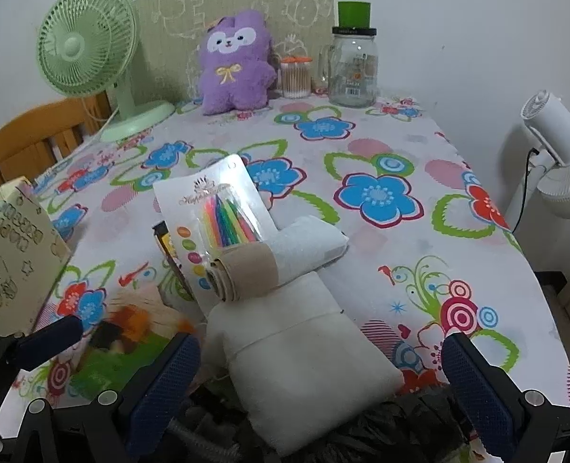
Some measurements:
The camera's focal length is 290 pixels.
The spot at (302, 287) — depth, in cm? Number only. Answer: 16.4
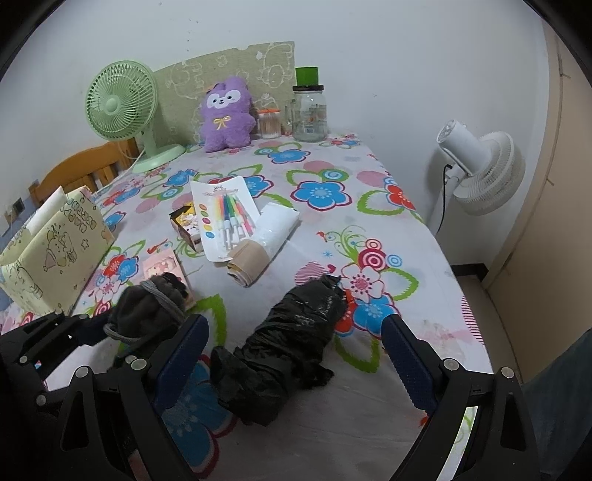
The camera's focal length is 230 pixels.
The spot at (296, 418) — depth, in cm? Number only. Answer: 11.2
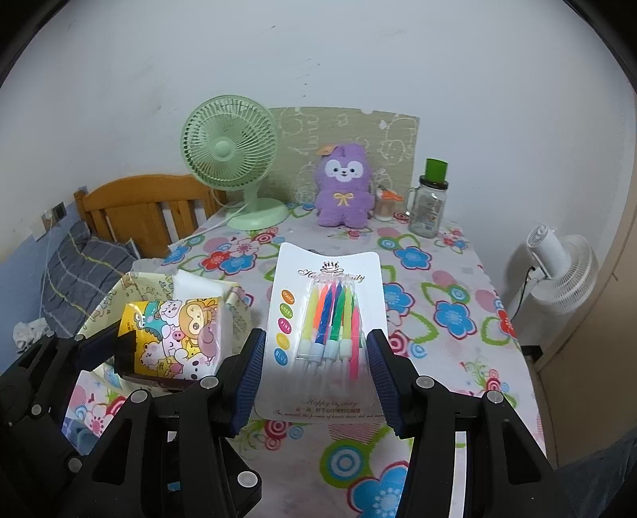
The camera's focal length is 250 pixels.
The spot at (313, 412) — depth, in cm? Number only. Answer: 10.2
